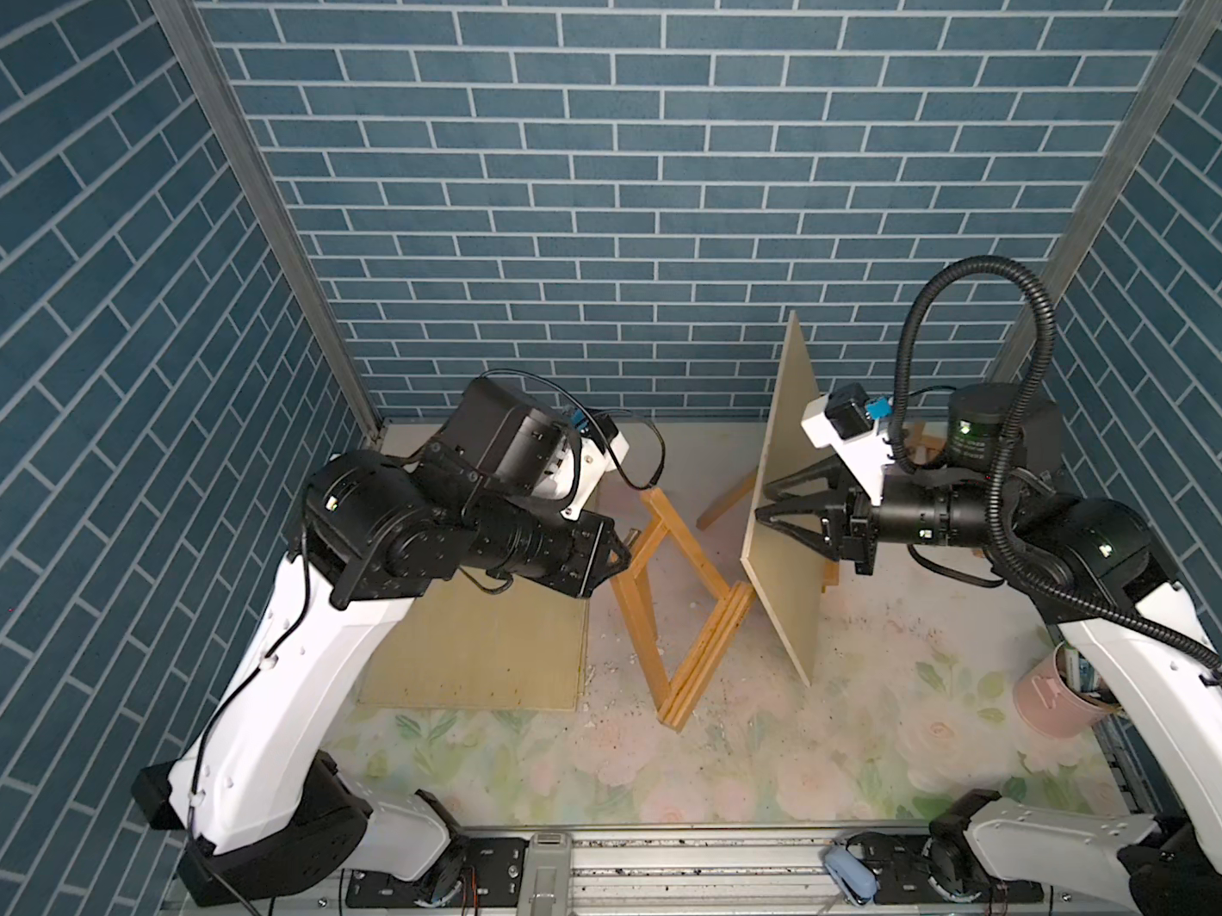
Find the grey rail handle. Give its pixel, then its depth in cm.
(545, 892), 72.3 cm
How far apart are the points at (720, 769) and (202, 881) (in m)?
0.61
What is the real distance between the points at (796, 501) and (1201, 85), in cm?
77.9
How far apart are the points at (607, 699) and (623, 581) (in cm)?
37.6
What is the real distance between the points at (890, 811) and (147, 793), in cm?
77.1
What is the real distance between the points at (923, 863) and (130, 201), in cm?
117.7
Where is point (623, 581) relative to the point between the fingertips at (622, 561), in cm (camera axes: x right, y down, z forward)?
0.1, 1.8, 0.2
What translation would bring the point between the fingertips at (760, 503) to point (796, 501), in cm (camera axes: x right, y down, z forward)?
2.2, -0.3, -4.5
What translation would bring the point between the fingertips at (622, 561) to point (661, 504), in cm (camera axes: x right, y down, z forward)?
3.7, -5.1, 3.4
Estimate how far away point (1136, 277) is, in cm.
87.0
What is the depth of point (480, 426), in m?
0.39
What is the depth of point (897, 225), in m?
0.96
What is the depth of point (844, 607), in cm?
98.4
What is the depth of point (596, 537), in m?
0.48
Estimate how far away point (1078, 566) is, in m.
0.40
